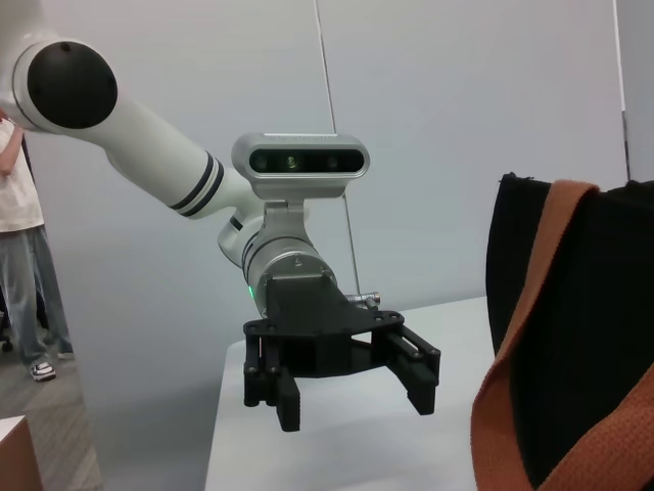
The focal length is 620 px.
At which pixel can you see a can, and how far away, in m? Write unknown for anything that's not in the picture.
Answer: unknown
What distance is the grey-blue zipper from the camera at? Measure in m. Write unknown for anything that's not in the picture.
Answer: unknown
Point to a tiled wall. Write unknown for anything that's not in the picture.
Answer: unknown
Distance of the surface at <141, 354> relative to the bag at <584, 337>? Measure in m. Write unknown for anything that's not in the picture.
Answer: roughly 0.655 m
